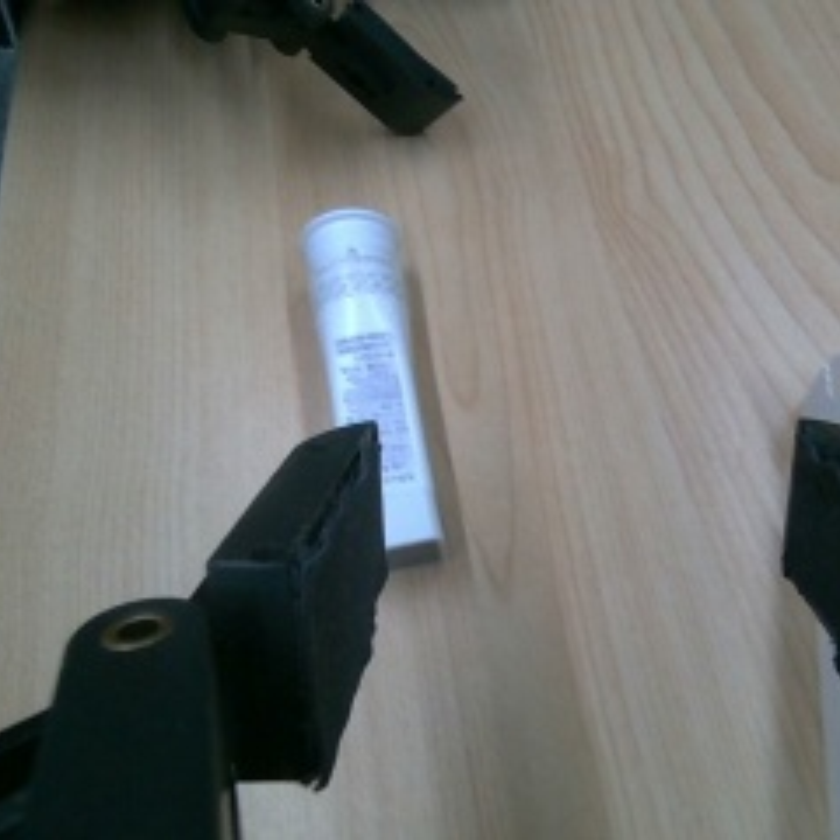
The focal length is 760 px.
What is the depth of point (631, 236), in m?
0.22
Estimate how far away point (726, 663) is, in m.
0.17
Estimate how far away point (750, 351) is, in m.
0.20
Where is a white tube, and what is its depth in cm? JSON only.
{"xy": [355, 253], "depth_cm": 18.5}
